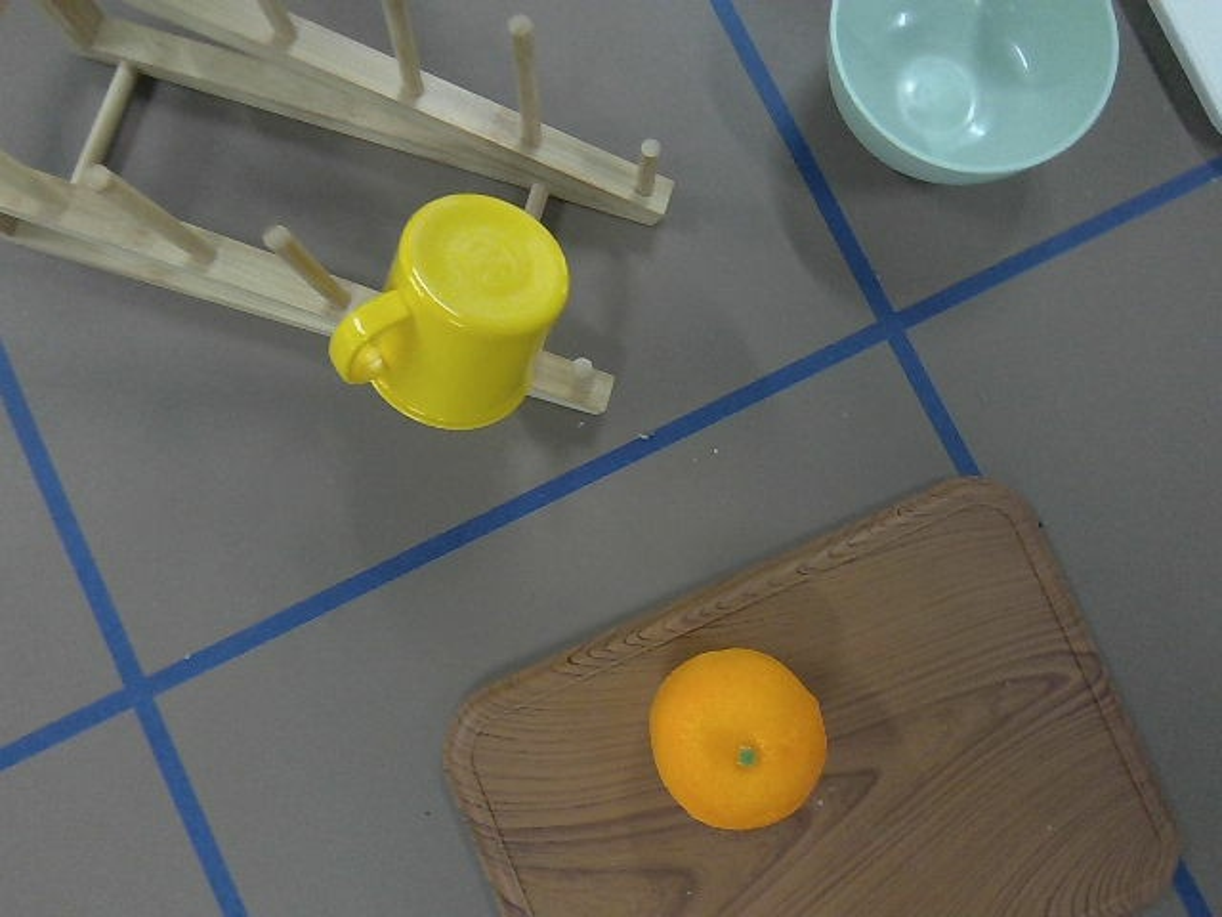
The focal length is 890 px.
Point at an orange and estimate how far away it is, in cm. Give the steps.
Position in the image: (736, 725)
Edges: (720, 649), (755, 825)
Apparent size = √((755 − 720)² + (825 − 649)²) = 179 px
True size ≈ 6.8 cm
Depth = focal length × true size ÷ apparent size = 890 × 6.8 ÷ 179 = 33.8 cm
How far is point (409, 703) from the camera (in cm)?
39.9
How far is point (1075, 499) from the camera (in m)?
0.426
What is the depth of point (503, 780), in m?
0.387
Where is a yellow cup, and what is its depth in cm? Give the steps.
Position in the image: (447, 344)
Edges: (403, 411), (518, 206)
Apparent size = √((518 − 403)² + (411 − 206)²) = 235 px
True size ≈ 9.0 cm
Depth = focal length × true size ÷ apparent size = 890 × 9.0 ÷ 235 = 34.1 cm
